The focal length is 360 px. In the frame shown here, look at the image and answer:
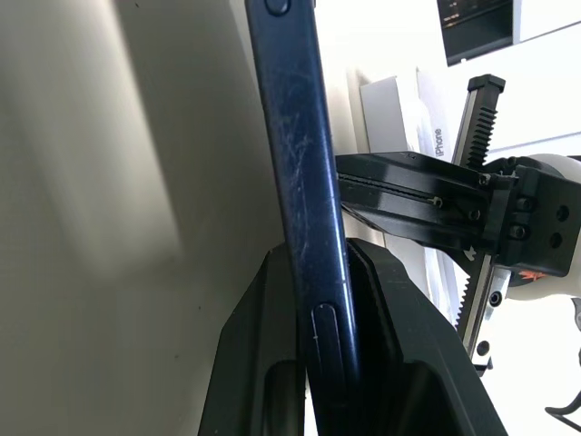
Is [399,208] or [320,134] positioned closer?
[320,134]

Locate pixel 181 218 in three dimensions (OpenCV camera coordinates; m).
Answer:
(-0.027, -0.001, 0.088)

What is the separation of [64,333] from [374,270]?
6.0 centimetres

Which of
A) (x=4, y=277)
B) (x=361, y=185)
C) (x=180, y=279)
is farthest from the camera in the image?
(x=361, y=185)

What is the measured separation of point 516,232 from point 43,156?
0.14 meters

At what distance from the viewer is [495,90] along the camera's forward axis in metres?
0.15

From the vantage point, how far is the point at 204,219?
94 millimetres

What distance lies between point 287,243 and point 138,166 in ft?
0.14

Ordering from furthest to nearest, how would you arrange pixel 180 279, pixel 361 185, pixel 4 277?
pixel 361 185 > pixel 180 279 > pixel 4 277

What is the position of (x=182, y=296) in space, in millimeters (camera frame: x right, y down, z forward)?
(-26, 18, 85)

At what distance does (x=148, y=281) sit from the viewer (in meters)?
0.08

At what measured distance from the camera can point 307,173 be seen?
6.1 centimetres

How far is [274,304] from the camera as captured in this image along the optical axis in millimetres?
68

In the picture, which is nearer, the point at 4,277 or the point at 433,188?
the point at 4,277

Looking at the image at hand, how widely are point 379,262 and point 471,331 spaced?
0.08m

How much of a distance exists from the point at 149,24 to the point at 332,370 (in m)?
0.09

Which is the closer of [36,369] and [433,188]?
[36,369]

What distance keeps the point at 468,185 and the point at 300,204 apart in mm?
98

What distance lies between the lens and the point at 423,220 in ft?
0.43

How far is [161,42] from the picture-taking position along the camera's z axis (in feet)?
0.29

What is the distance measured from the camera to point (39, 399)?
0.06 metres

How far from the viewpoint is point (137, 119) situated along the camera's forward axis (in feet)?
0.27

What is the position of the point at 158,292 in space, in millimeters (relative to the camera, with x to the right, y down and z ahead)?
(-30, 16, 80)
